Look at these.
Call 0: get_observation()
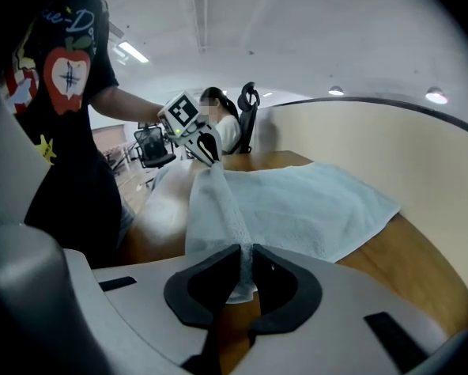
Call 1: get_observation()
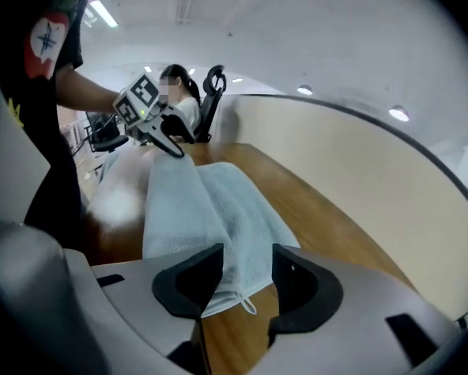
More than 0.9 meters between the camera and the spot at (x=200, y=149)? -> No.
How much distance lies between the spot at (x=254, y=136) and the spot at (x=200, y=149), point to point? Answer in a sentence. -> The Euclidean distance from the spot at (x=254, y=136) to the spot at (x=200, y=149) measures 0.30 meters.
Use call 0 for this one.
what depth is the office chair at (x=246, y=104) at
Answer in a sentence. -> The image puts the office chair at (x=246, y=104) at a depth of 0.66 meters.
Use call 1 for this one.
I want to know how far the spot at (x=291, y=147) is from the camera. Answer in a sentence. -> The spot at (x=291, y=147) is at a depth of 0.40 meters.
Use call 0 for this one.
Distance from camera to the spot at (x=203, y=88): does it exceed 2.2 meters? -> Yes.
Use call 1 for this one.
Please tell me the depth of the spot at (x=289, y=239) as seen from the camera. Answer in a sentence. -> The camera is separated from the spot at (x=289, y=239) by 0.18 meters.
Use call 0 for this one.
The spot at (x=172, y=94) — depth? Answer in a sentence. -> The estimated depth of the spot at (x=172, y=94) from the camera is 2.99 meters.
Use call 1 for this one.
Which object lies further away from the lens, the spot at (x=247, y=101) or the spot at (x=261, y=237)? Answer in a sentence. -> Comparing the spot at (x=261, y=237) and the spot at (x=247, y=101), the more distant object is the spot at (x=247, y=101).
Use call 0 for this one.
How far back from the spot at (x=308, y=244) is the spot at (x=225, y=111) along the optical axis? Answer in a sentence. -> The camera's distance to the spot at (x=225, y=111) is greater than its distance to the spot at (x=308, y=244) by 0.61 meters.
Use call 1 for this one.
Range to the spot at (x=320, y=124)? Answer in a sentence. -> The distance between the lens and the spot at (x=320, y=124) is 0.29 meters.
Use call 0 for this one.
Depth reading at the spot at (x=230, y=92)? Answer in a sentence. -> The depth of the spot at (x=230, y=92) is 3.15 meters.
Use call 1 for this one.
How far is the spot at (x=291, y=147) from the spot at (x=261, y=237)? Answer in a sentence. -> distance from the spot at (x=291, y=147) to the spot at (x=261, y=237) is roughly 0.36 meters
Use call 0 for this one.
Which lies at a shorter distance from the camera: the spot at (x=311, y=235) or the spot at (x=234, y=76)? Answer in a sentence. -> In the depth comparison of the spot at (x=311, y=235) and the spot at (x=234, y=76), the closer one is the spot at (x=311, y=235).
